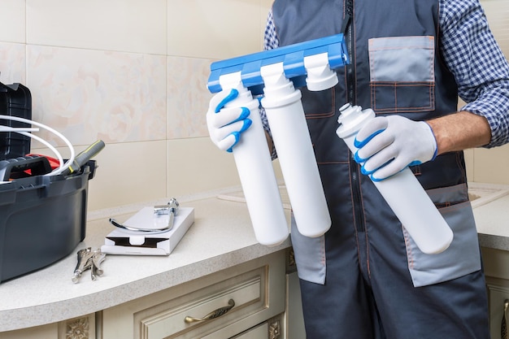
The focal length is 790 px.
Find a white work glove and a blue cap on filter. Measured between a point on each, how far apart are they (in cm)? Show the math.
White work glove: pixel (393, 145), depth ≈ 123.1 cm
Blue cap on filter: pixel (276, 57), depth ≈ 129.1 cm
Difference across the image ≈ 23.5 cm
Depth difference = 129.1 - 123.1 = 6.0 cm
Total distance = sqrt(difference across the image^2 + depth difference^2) = sqrt(23.5^2 + 6.0^2) = 24.3 cm
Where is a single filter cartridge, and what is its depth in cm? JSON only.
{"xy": [286, 122], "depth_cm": 126.6}
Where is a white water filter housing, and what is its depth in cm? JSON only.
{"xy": [257, 170], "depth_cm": 129.8}
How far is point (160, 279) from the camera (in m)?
1.381
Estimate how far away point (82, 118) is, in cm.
184.8
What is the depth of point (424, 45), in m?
1.417
